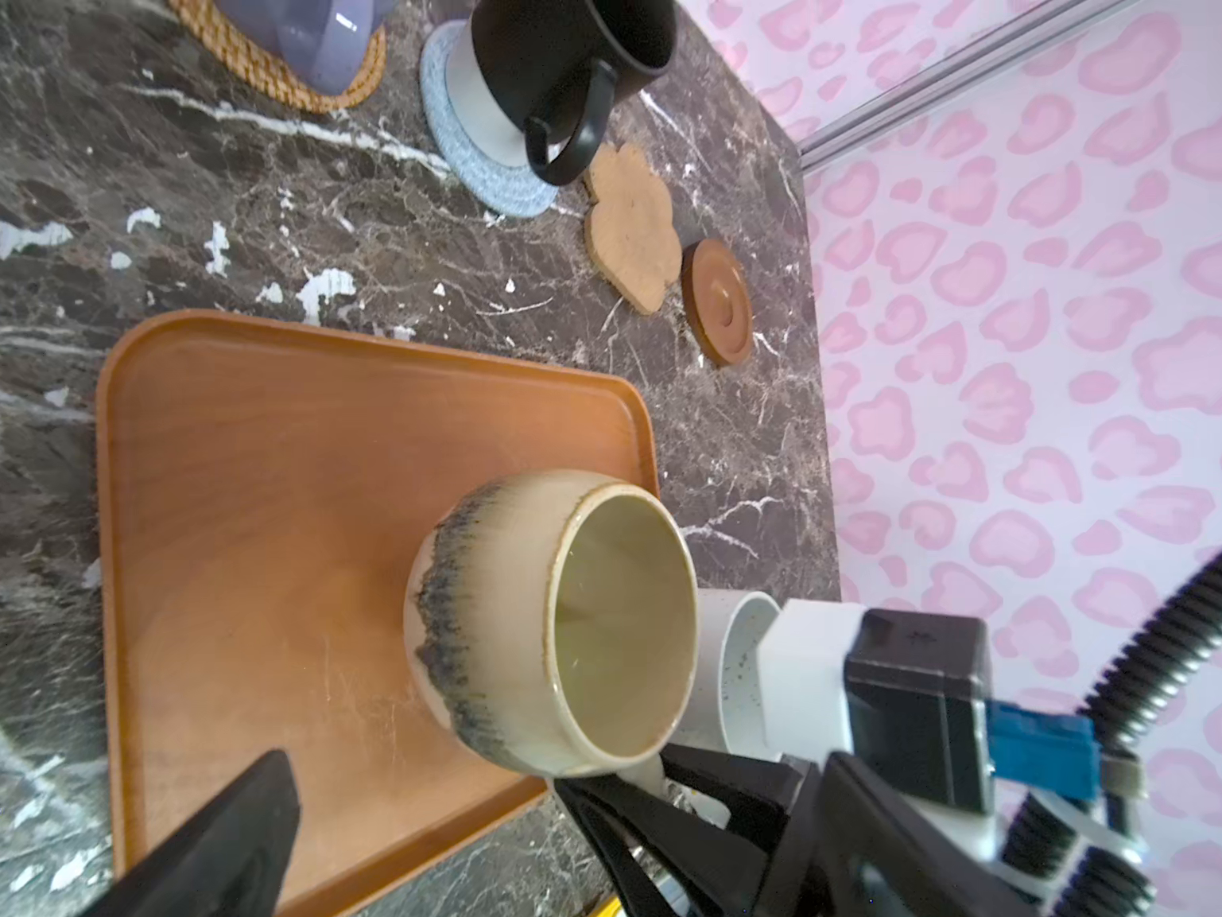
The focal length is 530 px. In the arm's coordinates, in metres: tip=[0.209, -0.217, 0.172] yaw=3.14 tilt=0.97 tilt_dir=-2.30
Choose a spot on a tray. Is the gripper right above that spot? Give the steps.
Tray: pixel (292, 445)
Spot straight below the gripper: (254, 682)
Offset right in the image: about 0.005 m
Offset up in the image: about 0.089 m
Image right, in the arm's axes = (cos(yaw), sin(yaw)) = (cos(3.14), sin(3.14)) = (-1.000, 0.002)
Image up, in the arm's axes = (-sin(yaw), cos(yaw)) = (-0.002, -1.000)
Move = offset right * image right + offset up * image up = 0.005 * (-1.000, 0.002) + 0.089 * (-0.002, -1.000) = (-0.005, -0.089) m
Target = tip + move = (0.209, -0.217) + (-0.005, -0.089) = (0.204, -0.306) m
Distance to move = sqrt((-0.005)^2 + (-0.089)^2) = 0.089 m
Lined up (within 0.02 m)? 0.089 >= 0.02, so no
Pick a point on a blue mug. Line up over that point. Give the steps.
Blue mug: pixel (319, 34)
Spot straight below the gripper: (254, 682)
Offset right in the image: about -0.019 m (measured in the arm's xy plane; from this camera angle, the point appears right of the landing spot)
Offset up in the image: about 0.212 m
Image right, in the arm's axes = (cos(yaw), sin(yaw)) = (cos(3.14), sin(3.14)) = (-1.000, 0.002)
Image up, in the arm's axes = (-sin(yaw), cos(yaw)) = (-0.002, -1.000)
Move = offset right * image right + offset up * image up = -0.019 * (-1.000, 0.002) + 0.212 * (-0.002, -1.000) = (0.019, -0.212) m
Target = tip + move = (0.209, -0.217) + (0.019, -0.212) = (0.228, -0.429) m
Distance to move = sqrt(0.019^2 + (-0.212)^2) = 0.213 m
Lined up before moving (within 0.02 m)? 0.213 >= 0.02, so no
